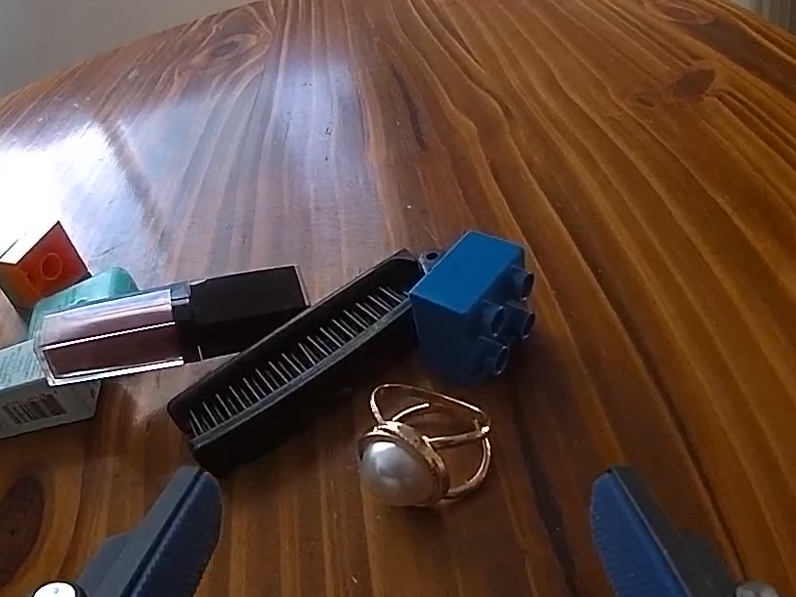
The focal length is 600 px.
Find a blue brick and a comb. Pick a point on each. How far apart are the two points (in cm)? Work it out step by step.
Blue brick: pixel (476, 319), depth: about 15.8 cm
Comb: pixel (300, 373), depth: about 17.2 cm
Offset across the image: about 5.2 cm
Depth offset = 17.2 - 15.8 = 1.4 cm
Distance = sqrt(offset across the image^2 + depth offset^2) = sqrt(5.2^2 + 1.4^2) = 5.4 cm
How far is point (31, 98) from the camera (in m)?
0.577
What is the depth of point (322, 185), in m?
0.274
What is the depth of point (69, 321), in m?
0.169
